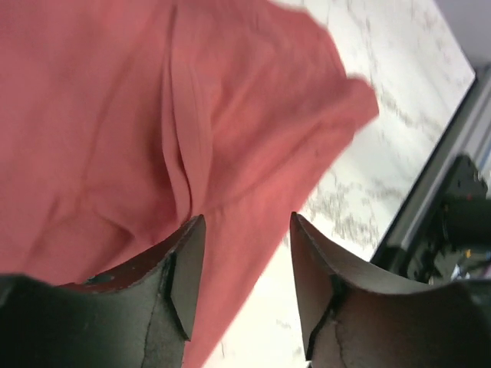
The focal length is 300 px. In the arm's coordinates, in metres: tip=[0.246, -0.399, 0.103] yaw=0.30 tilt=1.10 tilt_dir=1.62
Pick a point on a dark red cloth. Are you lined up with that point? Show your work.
Dark red cloth: pixel (152, 114)
Going straight down, the gripper lands at: (196, 227)
Offset right in the picture ≈ -0.038 m
Offset up in the picture ≈ 0.082 m
Picture right, in the arm's axes = (cos(yaw), sin(yaw)) = (cos(0.30), sin(0.30)) = (0.955, 0.296)
Picture up, in the arm's axes = (-sin(yaw), cos(yaw)) = (-0.296, 0.955)
Move = offset right × picture right + offset up × picture up = -0.038 × (0.955, 0.296) + 0.082 × (-0.296, 0.955) = (-0.061, 0.067) m
New position = tip + move = (0.246, -0.399) + (-0.061, 0.067) = (0.185, -0.332) m
Length of the move = √((-0.061)² + 0.067²) = 0.091 m
Lined up (within 0.02 m)? 0.091 ≥ 0.02, so no
